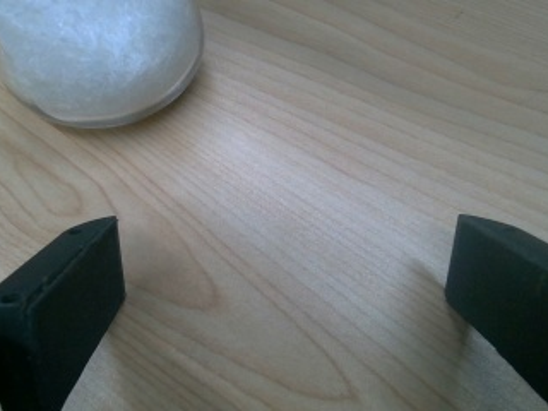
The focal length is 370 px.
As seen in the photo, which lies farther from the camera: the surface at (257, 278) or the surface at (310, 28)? the surface at (310, 28)
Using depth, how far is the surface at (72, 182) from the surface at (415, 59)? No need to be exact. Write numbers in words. six inches
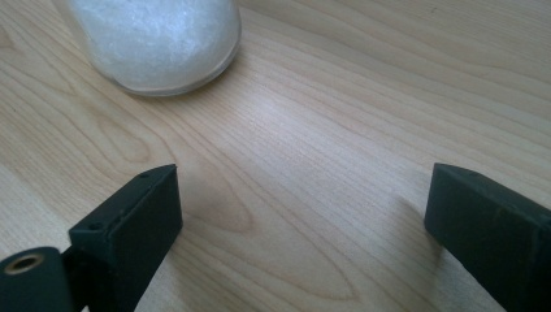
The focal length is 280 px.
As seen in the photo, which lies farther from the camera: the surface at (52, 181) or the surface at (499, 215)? the surface at (52, 181)
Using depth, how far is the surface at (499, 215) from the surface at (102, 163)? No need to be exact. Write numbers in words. six inches
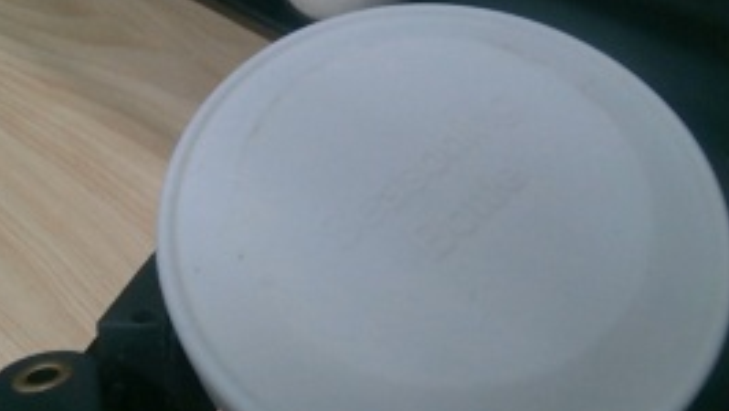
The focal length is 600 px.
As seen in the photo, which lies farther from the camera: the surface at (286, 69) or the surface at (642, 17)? the surface at (642, 17)
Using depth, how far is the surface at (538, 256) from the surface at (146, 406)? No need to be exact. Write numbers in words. two inches
